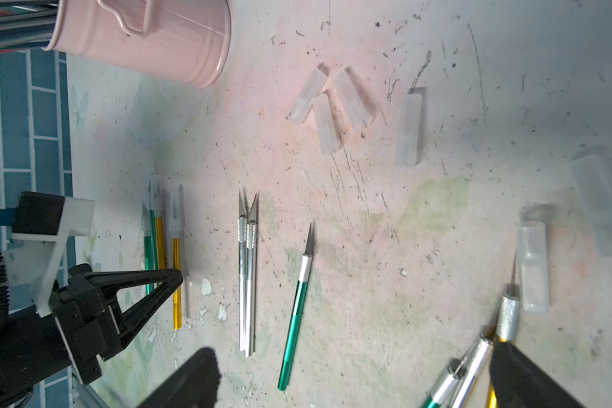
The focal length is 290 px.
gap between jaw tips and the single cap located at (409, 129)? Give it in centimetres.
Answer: My estimate: 12.3 cm.
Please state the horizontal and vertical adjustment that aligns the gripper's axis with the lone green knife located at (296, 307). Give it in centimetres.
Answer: The in-plane displacement from the gripper axis to the lone green knife located at (296, 307) amounts to 4.2 cm left and 9.5 cm down.
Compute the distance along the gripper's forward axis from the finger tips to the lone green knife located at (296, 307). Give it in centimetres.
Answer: The lone green knife located at (296, 307) is 10.7 cm ahead.
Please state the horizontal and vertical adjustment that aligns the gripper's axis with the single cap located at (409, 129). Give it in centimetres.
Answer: To center the single cap located at (409, 129) on the tool axis, the gripper moves 3.6 cm right and 3.9 cm up.
